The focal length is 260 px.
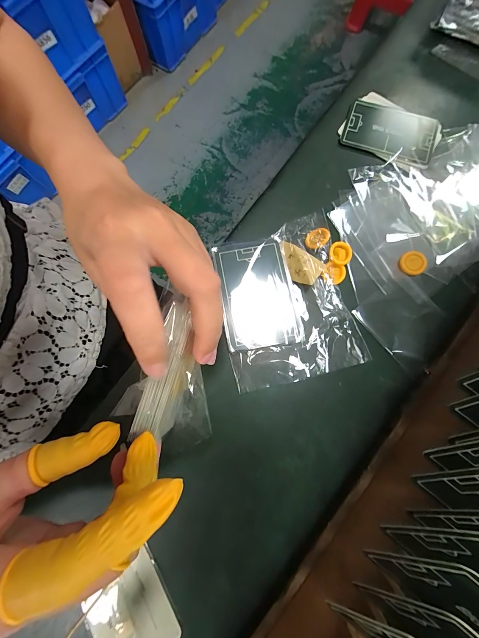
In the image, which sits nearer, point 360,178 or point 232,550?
point 232,550

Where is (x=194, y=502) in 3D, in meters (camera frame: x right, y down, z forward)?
(-0.033, 0.133, 0.187)

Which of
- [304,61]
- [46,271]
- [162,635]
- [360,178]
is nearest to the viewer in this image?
[162,635]

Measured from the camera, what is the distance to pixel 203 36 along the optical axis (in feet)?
4.130

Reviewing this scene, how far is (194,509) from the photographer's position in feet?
0.609

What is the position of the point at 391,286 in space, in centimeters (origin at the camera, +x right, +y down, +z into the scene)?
(12.9, -2.8, 22.1)

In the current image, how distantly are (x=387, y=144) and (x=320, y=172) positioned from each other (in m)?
0.069

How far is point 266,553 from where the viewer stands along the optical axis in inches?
7.07

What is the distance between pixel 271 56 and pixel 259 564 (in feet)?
5.841

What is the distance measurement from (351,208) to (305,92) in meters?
1.375

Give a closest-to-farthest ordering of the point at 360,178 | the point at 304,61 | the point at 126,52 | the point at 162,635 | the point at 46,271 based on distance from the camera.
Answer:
the point at 162,635, the point at 360,178, the point at 46,271, the point at 126,52, the point at 304,61

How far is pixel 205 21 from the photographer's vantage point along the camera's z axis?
1.255m

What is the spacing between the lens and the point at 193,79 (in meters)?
1.232

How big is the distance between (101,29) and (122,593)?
5.510 feet

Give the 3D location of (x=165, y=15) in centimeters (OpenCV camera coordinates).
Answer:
(-30.7, -126.6, 108.0)

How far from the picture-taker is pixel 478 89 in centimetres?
25.7

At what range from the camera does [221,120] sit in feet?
3.856

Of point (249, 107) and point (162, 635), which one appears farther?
point (249, 107)

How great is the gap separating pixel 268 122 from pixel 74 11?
752mm

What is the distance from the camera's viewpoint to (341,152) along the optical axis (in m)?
0.245

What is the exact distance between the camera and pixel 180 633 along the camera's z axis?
0.573ft

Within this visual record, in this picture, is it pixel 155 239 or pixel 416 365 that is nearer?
pixel 155 239

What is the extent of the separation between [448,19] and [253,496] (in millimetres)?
478
